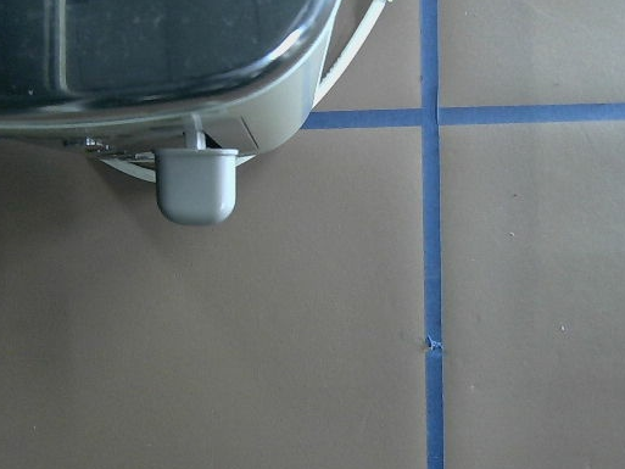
Which is at a greater distance from the camera, the spot at <183, 179> or the spot at <291, 339>?
A) the spot at <183, 179> B) the spot at <291, 339>
B
From the camera, how far is the spot at <150, 11>?
A) 14 centimeters B) 21 centimeters
A
How far apart are the spot at <405, 90> and the spot at <291, 339> in real space, point to point?
A) 4 centimeters B) 31 centimeters C) 8 centimeters D) 16 centimeters
D
How far does the spot at <160, 71> sit from the spot at <183, 179>?
A) 12 centimeters B) 8 centimeters C) 5 centimeters
C
Is the spot at <405, 90> located more distant from the camera compared to the spot at <111, 11>?
A) No B) Yes
B
Which object has the greater depth, the spot at <160, 71> or the spot at <232, 233>?
A) the spot at <160, 71> B) the spot at <232, 233>
B
Find the distance between the spot at <150, 11> and the spot at <111, 11>. (in cm) Roughly is fine.
1 centimeter.
